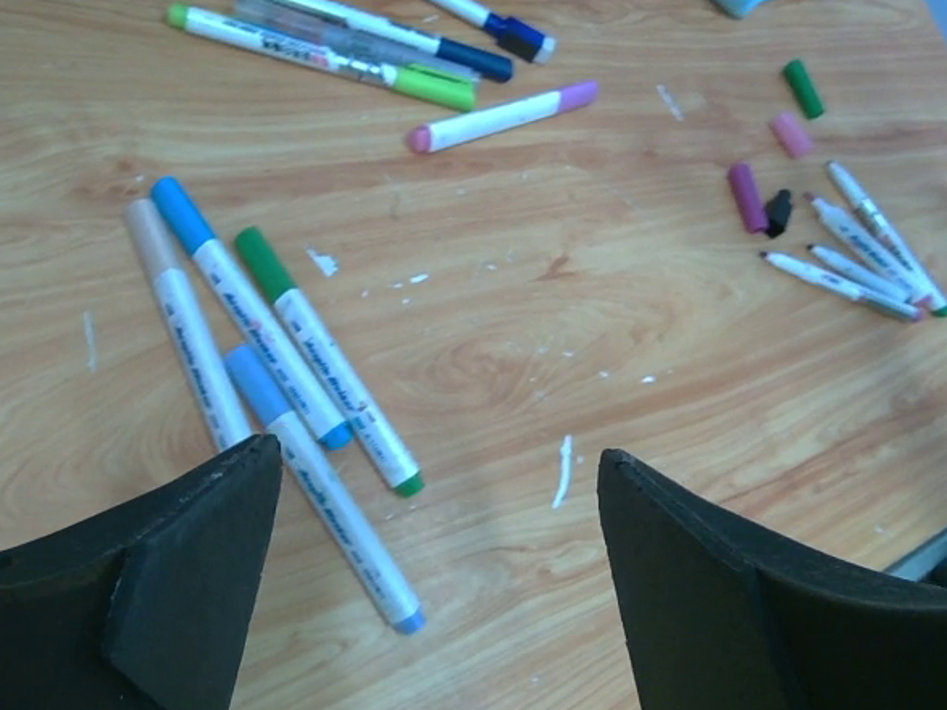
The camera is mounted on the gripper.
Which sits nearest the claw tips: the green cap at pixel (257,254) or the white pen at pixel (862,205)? the green cap
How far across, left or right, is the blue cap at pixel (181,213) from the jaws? left: 0.100 m
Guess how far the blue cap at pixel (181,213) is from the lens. approx. 0.238 m
